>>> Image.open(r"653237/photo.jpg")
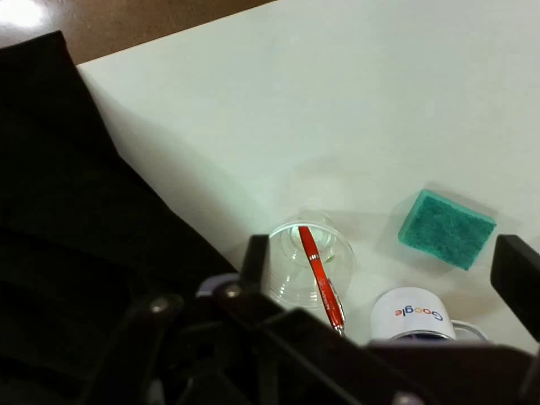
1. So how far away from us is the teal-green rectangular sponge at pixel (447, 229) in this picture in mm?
412 mm
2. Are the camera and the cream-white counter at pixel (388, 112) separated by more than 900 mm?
No
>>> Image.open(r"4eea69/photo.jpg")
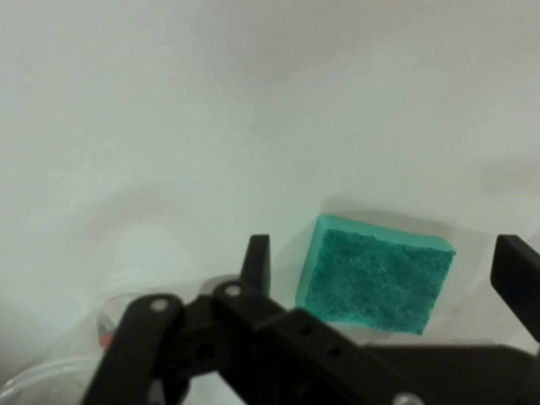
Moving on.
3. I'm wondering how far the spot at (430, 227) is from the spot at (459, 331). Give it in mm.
88 mm
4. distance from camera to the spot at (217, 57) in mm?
196 mm
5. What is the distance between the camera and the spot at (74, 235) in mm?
223 mm
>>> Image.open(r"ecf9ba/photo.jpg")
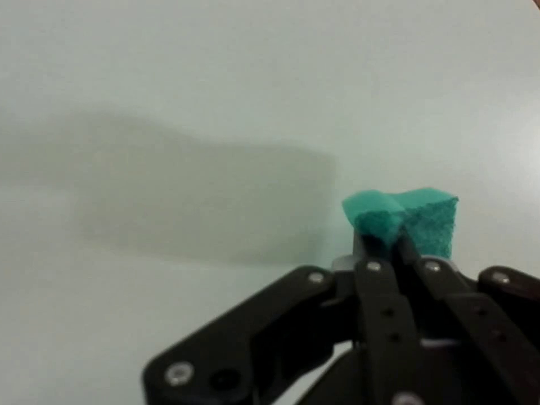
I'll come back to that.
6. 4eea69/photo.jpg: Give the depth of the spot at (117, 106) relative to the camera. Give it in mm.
201 mm
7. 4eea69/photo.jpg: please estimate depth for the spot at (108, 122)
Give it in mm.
204 mm
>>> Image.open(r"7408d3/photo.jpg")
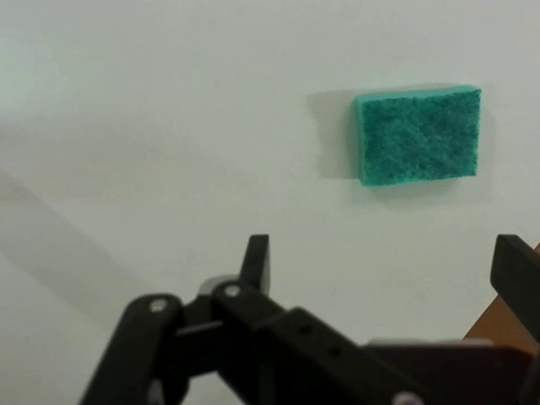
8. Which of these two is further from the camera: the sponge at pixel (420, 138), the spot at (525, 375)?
The sponge at pixel (420, 138)
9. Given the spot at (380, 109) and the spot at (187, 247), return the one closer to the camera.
The spot at (380, 109)
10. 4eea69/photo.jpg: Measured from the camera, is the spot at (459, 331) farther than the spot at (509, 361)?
Yes
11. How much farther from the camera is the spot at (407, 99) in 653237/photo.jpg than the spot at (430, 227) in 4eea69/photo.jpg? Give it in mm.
146 mm
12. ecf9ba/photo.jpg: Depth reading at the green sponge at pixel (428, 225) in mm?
160 mm
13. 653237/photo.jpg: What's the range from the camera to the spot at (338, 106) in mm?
401 mm
